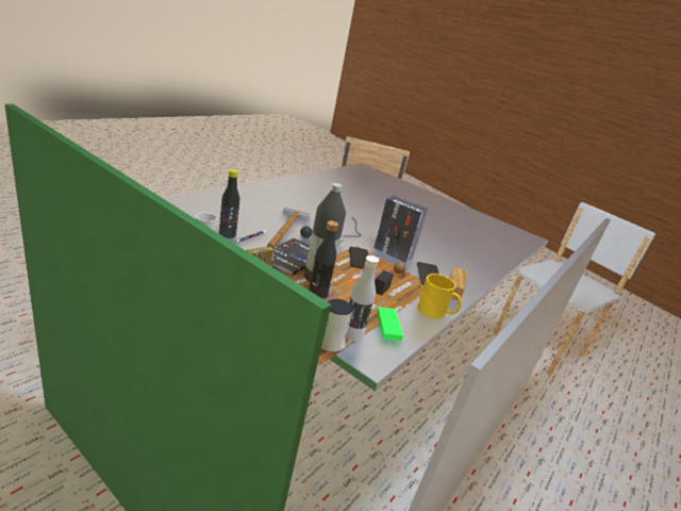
Determine whether the phone at pixel (358,257) is positioned at a distance of less than 1 m from the camera.
Answer: No
How far away from the viewer does point (370,215) sit (meters)?
Answer: 2.00
Is point (317,376) at a shallower depth than the box at pixel (400,228)?
Answer: No
